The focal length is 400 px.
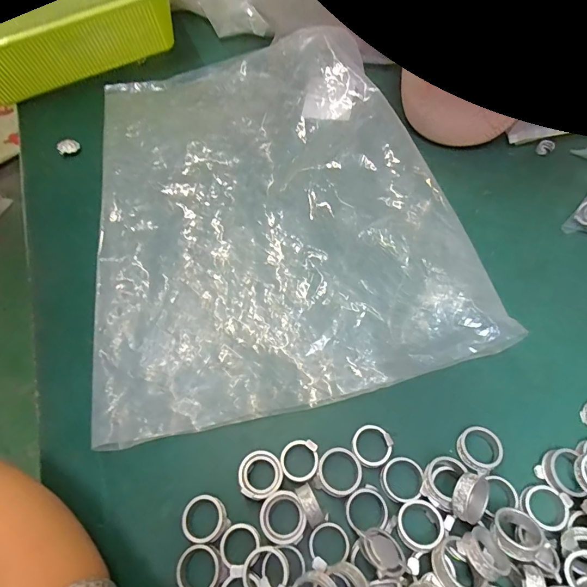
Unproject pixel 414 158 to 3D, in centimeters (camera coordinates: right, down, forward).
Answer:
(10.6, -11.8, 35.1)

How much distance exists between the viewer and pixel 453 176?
39.0 cm

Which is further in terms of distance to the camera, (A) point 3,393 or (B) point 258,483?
(A) point 3,393

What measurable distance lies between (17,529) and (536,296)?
37.8 cm

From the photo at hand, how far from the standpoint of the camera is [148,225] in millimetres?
352

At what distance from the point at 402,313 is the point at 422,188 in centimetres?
11.4

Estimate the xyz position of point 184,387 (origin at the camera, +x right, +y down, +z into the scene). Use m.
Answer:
(-0.078, 0.067, 0.289)

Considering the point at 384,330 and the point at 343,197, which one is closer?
the point at 384,330

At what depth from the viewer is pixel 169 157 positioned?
39.7cm

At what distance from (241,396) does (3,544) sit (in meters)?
0.146

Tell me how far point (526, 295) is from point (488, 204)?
0.098m

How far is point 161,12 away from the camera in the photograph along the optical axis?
43.7 cm

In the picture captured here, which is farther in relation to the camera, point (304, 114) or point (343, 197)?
point (304, 114)

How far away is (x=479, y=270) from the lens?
286mm

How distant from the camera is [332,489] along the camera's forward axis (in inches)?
9.81

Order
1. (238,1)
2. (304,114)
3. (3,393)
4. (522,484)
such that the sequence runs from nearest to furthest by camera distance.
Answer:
(522,484), (304,114), (238,1), (3,393)

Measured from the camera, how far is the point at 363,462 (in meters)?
0.258

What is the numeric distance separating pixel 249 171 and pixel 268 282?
0.407ft

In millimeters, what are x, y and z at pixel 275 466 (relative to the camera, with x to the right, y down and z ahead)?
(-11, 109, 254)

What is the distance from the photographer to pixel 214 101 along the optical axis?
43.5 centimetres

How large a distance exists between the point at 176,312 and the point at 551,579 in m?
0.287

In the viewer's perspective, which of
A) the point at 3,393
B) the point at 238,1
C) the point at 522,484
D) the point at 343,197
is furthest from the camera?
the point at 3,393

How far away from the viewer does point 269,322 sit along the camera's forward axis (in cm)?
31.4
